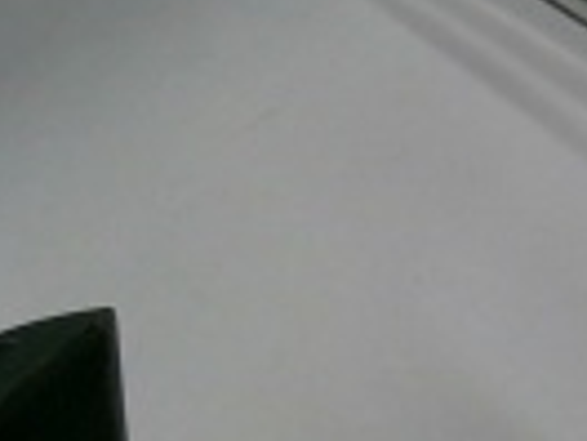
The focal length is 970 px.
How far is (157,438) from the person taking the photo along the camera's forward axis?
0.226m

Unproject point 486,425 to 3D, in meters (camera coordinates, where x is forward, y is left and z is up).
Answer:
(0.194, -0.040, -0.042)

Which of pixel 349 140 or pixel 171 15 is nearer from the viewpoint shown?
pixel 349 140

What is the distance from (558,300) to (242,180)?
10.0cm

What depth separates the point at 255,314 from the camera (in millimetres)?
238

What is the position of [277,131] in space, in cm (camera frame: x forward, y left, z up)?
(27.9, 0.3, 2.5)

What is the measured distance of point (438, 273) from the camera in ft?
0.735

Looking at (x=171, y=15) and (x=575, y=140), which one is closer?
(x=575, y=140)

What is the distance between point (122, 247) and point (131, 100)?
0.201 feet

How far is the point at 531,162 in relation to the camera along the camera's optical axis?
9.25 inches

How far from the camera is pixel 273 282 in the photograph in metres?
0.243

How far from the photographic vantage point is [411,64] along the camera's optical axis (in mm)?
276

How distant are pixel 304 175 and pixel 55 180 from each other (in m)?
0.081

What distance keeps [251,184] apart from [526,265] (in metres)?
0.085

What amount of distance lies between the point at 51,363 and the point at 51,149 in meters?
0.233

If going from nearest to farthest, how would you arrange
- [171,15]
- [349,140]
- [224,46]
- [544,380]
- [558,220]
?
[544,380], [558,220], [349,140], [224,46], [171,15]

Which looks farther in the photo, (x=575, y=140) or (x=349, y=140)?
(x=349, y=140)

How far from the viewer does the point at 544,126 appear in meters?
0.241

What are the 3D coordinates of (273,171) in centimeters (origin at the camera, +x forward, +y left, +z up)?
(26.9, 0.4, 1.3)

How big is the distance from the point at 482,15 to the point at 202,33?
94 millimetres

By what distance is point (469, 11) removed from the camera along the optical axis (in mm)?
282

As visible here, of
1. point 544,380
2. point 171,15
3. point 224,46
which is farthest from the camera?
point 171,15

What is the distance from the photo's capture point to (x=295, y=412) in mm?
215
